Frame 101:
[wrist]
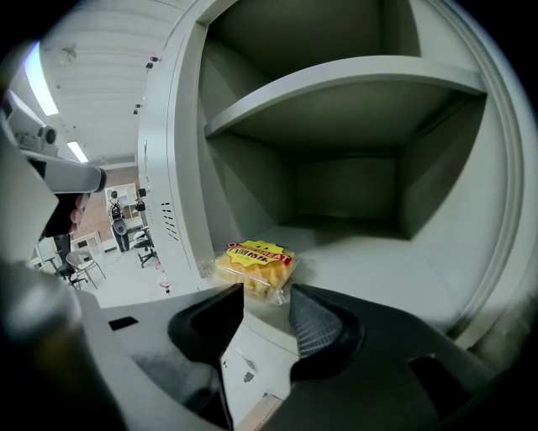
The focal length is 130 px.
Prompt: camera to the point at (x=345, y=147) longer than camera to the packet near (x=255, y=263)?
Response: Yes

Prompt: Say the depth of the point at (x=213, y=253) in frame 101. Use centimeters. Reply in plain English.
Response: Roughly 16.7 cm from the viewpoint.

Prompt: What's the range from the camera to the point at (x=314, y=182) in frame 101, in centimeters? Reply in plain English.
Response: About 40.9 cm from the camera.

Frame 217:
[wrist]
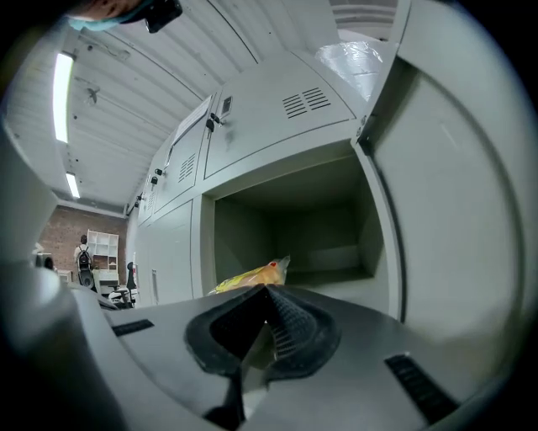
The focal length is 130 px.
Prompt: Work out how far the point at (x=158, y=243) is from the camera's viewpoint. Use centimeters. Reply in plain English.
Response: 27.6 cm or so.

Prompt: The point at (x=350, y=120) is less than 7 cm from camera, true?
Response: No

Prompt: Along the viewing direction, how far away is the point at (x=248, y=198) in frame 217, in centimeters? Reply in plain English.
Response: Somewhere near 31.0 cm.

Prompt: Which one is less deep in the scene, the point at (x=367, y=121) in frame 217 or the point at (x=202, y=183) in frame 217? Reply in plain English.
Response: the point at (x=367, y=121) in frame 217

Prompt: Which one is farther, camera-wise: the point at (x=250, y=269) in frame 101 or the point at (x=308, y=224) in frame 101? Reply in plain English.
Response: The point at (x=308, y=224) in frame 101 is further away.

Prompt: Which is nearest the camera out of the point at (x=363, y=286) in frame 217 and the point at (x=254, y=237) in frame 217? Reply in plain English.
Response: The point at (x=363, y=286) in frame 217 sits closer.

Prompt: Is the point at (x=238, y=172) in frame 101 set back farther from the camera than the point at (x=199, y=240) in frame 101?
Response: Yes

